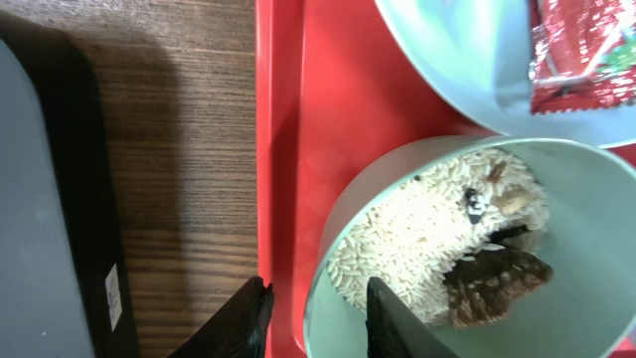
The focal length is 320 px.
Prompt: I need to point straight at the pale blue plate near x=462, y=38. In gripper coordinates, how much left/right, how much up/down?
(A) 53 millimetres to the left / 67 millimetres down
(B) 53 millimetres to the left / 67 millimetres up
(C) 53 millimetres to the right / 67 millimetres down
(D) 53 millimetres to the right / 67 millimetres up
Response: (D)

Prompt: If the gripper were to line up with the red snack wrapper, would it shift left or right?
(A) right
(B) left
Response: (A)

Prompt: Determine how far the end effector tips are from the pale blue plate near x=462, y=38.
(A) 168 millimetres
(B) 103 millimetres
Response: (B)

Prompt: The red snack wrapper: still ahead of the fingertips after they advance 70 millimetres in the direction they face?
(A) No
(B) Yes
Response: (A)

